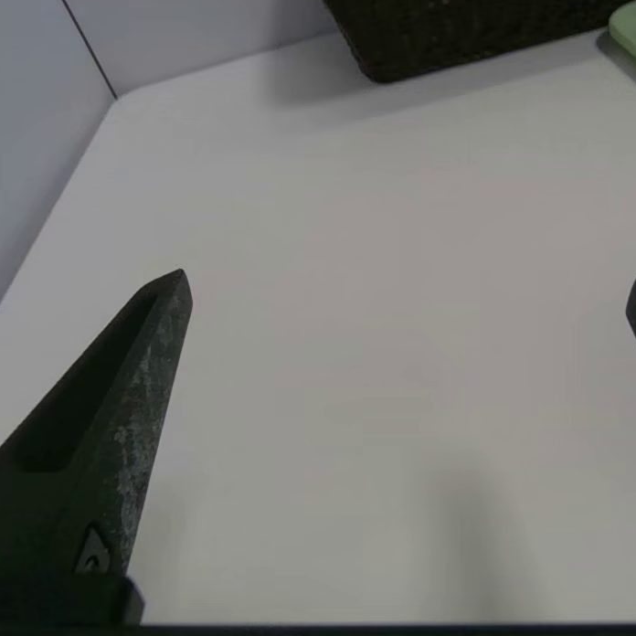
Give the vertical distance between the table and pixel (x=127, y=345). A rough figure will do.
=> Around 125 millimetres
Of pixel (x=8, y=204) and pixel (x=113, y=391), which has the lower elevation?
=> Pixel (x=8, y=204)
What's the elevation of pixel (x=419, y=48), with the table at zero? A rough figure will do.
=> Around 23 millimetres
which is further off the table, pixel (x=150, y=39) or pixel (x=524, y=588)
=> Pixel (x=150, y=39)
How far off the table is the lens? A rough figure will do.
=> Around 184 millimetres
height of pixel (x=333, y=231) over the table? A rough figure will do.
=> Around 0 millimetres
